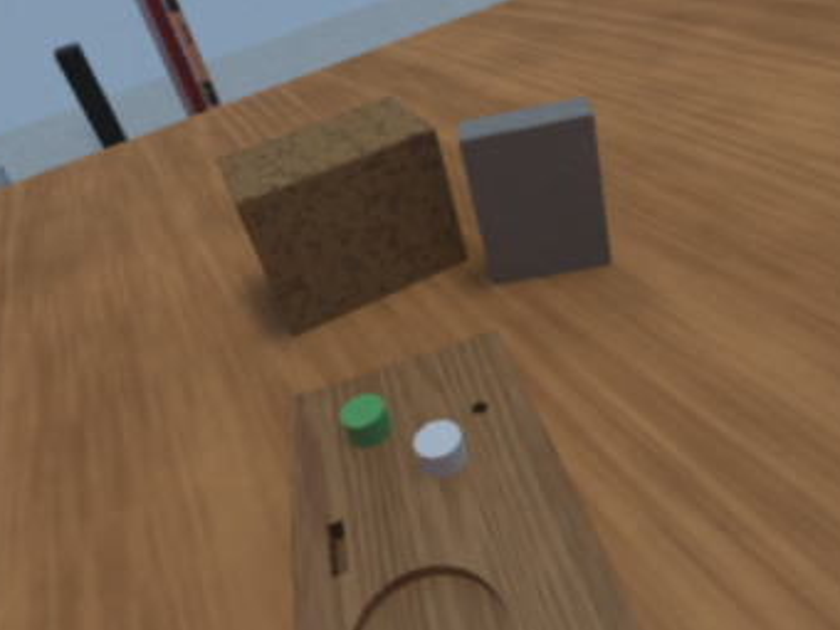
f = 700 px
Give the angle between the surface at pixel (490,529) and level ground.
0 deg
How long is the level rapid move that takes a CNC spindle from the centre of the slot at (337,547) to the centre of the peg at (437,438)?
4 cm
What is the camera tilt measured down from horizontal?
36 deg
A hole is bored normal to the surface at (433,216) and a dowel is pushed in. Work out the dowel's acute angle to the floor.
0 deg
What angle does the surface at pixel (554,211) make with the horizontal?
90 deg
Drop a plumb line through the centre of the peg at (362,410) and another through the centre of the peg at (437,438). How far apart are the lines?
3 cm
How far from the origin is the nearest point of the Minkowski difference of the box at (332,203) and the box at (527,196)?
1 cm
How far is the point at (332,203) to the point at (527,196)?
7 cm
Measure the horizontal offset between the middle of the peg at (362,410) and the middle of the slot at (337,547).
4 cm
